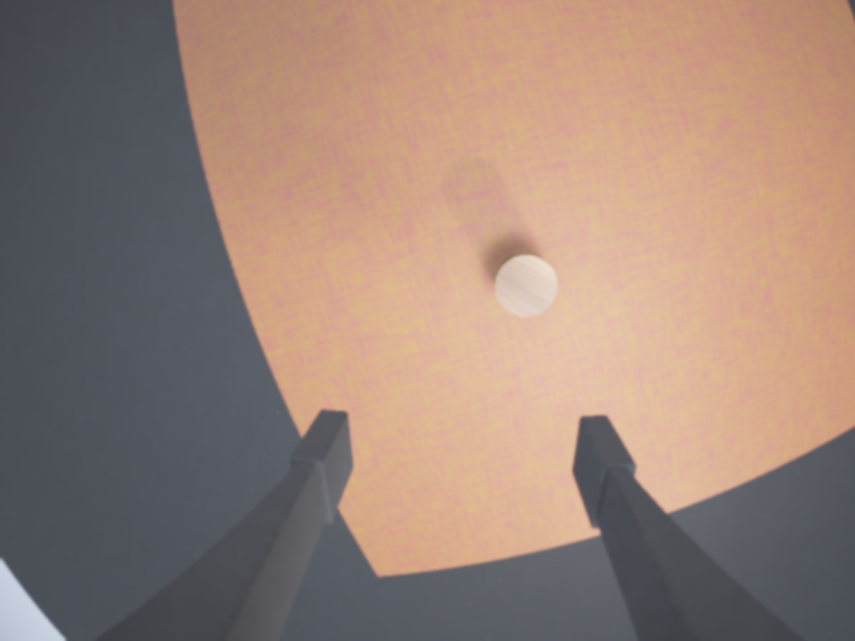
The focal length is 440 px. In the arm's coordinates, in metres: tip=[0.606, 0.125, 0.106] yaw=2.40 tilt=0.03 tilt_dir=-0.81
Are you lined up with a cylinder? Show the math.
Cylinder: pixel (524, 283)
Going straight down, the gripper lands at: (475, 300)
Gap right in the image ≈ 0.029 m
Gap up in the image ≈ 0.019 m
Image right, in the arm's axes = (cos(yaw), sin(yaw)) = (cos(2.40), sin(2.40)) = (-0.737, 0.675)
Image up, in the arm's axes = (-sin(yaw), cos(yaw)) = (-0.675, -0.737)
Move = gap right × image right + gap up × image up = 0.029 × (-0.737, 0.675) + 0.019 × (-0.675, -0.737) = (-0.034, 0.006) m
Target = tip + move = (0.606, 0.125) + (-0.034, 0.006) = (0.572, 0.131) m
Length of the move = √((-0.034)² + 0.006²) = 0.035 m
Lined up (within 0.02 m)? 0.035 ≥ 0.02, so no
